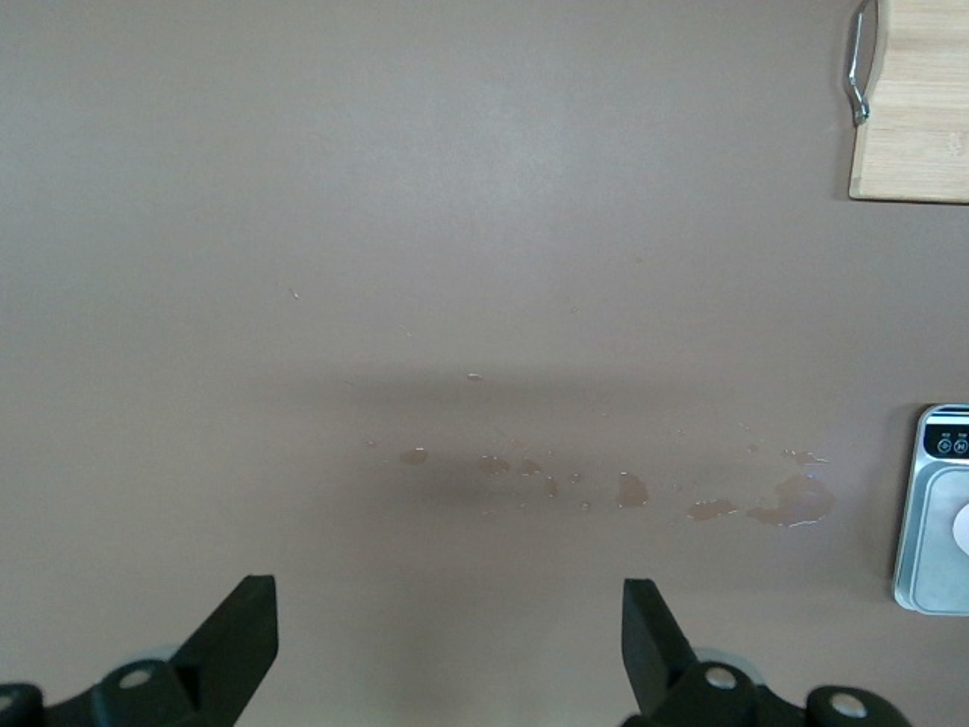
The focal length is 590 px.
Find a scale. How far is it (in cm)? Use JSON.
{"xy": [933, 544], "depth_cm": 53.0}
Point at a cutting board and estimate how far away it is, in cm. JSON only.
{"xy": [913, 140], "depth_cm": 48.7}
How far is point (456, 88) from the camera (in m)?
0.49
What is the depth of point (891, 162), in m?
0.49
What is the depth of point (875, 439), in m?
0.55
